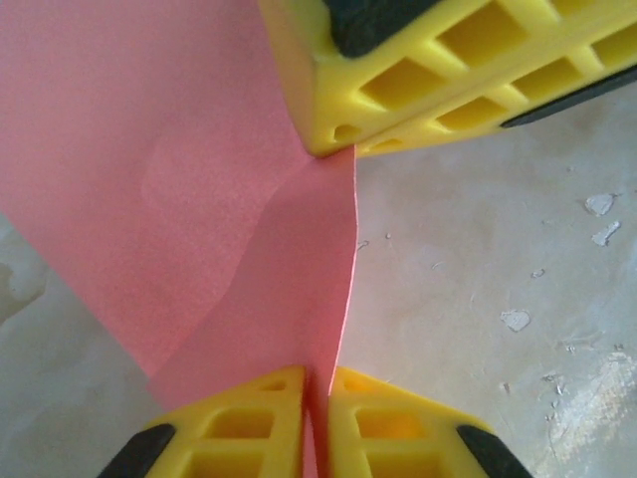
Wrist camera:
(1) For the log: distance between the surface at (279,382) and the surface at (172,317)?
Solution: 60 millimetres
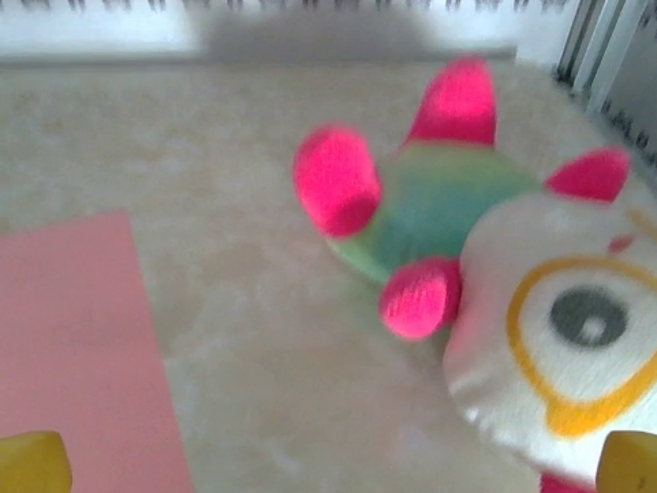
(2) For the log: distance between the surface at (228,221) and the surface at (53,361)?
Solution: 111 millimetres
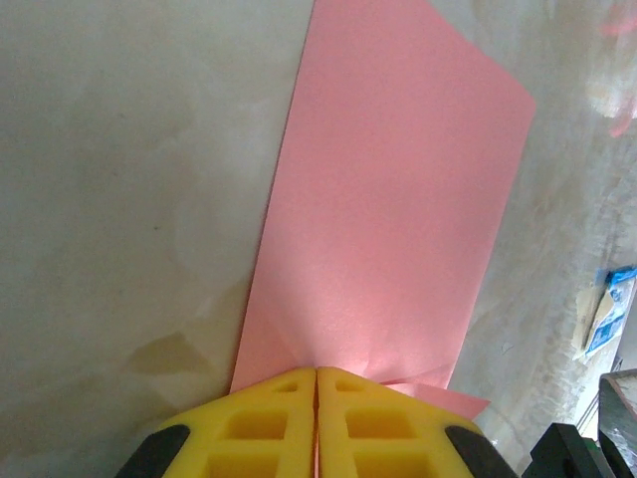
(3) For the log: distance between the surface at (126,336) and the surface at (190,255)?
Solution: 16 millimetres
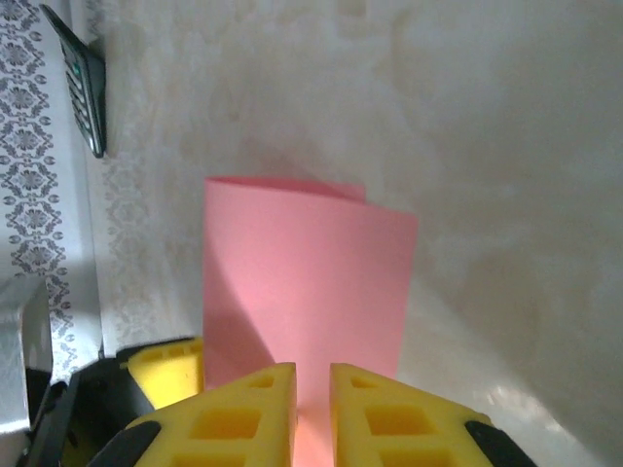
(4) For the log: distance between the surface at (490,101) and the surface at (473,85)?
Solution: 6 millimetres
